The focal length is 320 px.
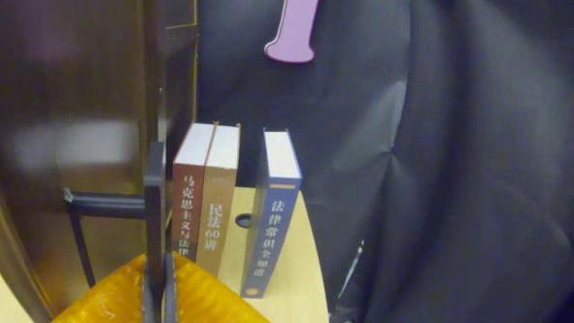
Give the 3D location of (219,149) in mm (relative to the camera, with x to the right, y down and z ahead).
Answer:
(-92, -18, 420)

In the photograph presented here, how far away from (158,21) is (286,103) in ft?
2.087

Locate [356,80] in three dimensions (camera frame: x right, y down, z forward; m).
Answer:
(0.224, -0.256, 0.887)

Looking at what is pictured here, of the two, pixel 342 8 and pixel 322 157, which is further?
pixel 322 157

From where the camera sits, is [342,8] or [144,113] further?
[342,8]

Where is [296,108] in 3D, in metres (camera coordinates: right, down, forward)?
(0.033, -0.173, 0.902)

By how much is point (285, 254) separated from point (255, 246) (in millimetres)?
205

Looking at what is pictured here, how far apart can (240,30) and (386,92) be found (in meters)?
0.481

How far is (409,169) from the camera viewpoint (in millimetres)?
887

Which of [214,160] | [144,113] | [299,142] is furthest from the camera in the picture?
[299,142]

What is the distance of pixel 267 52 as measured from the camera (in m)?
0.801

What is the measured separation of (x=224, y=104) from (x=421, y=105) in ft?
1.879

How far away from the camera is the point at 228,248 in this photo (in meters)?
0.607

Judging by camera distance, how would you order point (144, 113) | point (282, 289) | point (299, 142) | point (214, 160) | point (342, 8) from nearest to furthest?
point (144, 113) < point (214, 160) < point (282, 289) < point (342, 8) < point (299, 142)

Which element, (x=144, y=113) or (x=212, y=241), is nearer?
(x=144, y=113)

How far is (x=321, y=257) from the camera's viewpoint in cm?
116.8

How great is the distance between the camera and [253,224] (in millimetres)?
498

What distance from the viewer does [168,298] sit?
0.099m

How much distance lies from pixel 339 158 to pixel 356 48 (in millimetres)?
382

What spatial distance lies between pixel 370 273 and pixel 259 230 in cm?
80.6

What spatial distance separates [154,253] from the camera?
0.112 meters

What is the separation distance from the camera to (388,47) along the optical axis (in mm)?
847

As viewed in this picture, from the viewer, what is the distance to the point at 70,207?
129mm
